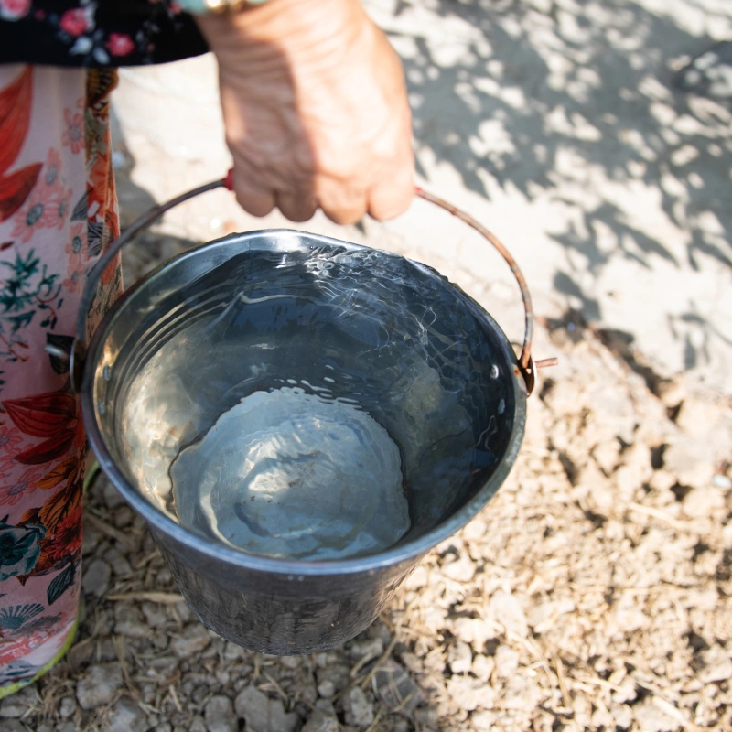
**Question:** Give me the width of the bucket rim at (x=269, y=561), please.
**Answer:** 23.2 centimeters

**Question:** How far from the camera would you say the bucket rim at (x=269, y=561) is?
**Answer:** 48.9 centimeters

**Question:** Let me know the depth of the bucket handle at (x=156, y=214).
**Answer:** 55.5 centimeters

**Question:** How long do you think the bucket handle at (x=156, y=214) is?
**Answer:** 25.3 centimeters

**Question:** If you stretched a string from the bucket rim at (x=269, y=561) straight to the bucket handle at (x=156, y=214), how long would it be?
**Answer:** 21.5 centimeters

